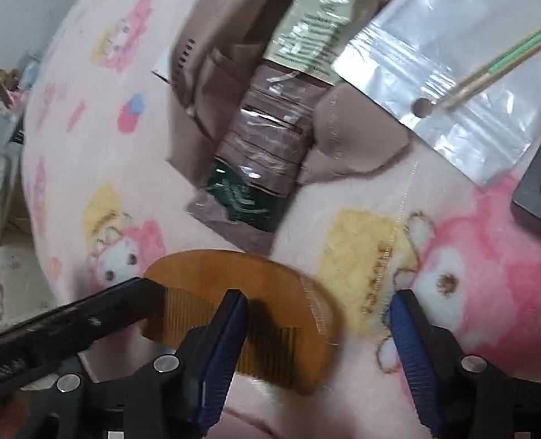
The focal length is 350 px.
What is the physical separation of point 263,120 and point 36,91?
614mm

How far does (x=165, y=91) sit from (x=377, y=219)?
165mm

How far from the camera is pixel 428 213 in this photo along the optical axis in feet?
0.34

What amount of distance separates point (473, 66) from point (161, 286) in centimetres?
16.0

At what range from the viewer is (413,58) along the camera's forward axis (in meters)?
0.10

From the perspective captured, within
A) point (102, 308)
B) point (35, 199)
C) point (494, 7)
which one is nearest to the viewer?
point (494, 7)

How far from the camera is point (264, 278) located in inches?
4.97

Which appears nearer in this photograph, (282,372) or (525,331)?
(525,331)

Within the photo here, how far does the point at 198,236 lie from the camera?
0.537 feet

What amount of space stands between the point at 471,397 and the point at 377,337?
4.4 centimetres

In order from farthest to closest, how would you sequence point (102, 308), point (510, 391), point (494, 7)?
point (102, 308) > point (494, 7) > point (510, 391)

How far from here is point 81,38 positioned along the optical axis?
378mm

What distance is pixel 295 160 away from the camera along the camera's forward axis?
13.4 cm

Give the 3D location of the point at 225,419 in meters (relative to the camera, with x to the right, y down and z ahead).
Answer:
(-0.022, 0.089, 0.136)

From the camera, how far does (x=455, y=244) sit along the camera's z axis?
0.314 ft

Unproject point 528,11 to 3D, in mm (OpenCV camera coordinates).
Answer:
(91, -76, 82)

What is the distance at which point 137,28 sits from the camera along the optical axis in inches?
10.46

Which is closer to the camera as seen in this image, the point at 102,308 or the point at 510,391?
the point at 510,391

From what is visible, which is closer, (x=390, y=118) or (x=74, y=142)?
(x=390, y=118)

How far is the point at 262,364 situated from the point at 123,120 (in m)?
0.20

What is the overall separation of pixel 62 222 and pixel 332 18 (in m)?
0.26

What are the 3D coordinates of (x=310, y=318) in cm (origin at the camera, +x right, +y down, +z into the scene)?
(1.3, 3.4, 11.6)

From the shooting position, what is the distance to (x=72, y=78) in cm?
33.7
